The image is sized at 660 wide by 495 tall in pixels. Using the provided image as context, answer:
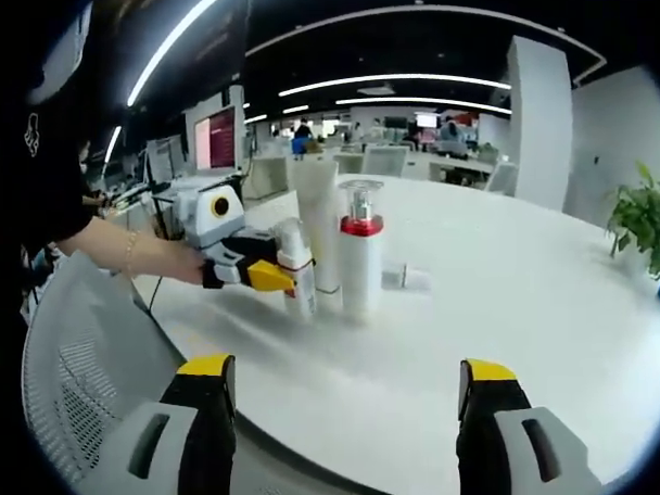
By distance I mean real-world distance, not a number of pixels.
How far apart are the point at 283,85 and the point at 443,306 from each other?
19.711 feet

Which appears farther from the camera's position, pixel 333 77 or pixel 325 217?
pixel 333 77

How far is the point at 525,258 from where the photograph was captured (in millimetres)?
366

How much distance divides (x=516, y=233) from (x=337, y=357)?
0.585 m

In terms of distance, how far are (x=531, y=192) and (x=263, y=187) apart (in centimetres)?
405.6

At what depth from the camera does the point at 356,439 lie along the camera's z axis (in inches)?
5.65

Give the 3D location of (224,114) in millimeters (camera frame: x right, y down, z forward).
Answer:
(-374, -468, 643)

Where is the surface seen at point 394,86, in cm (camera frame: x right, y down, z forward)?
(158.5, -412.8, 461.0)

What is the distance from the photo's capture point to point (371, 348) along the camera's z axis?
23.6 centimetres

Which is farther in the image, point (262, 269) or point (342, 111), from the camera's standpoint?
point (342, 111)

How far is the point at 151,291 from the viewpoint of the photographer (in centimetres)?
34.8

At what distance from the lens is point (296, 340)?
0.835 ft

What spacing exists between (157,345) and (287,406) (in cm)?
22.1

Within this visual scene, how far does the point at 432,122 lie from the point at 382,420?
5.632m

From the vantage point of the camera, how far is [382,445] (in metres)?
0.134

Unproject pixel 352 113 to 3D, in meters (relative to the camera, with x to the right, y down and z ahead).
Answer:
(0.553, -3.548, 5.294)

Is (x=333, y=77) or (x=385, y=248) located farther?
(x=333, y=77)

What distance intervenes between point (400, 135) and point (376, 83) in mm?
1510

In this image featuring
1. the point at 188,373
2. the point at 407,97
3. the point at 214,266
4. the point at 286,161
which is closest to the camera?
the point at 188,373

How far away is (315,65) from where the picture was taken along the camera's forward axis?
3.596 metres

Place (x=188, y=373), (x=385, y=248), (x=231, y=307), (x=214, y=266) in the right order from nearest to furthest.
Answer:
(x=188, y=373), (x=214, y=266), (x=231, y=307), (x=385, y=248)

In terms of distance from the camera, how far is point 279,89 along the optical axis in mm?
4710

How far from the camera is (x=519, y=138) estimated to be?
5.744ft
